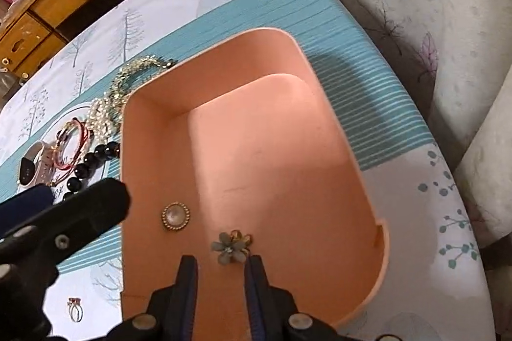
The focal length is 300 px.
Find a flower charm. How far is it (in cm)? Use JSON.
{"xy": [231, 247], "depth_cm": 17.4}
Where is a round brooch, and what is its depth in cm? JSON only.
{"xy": [176, 216], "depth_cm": 19.6}
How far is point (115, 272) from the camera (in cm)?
21.5
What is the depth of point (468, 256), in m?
0.112
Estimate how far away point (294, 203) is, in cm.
16.7
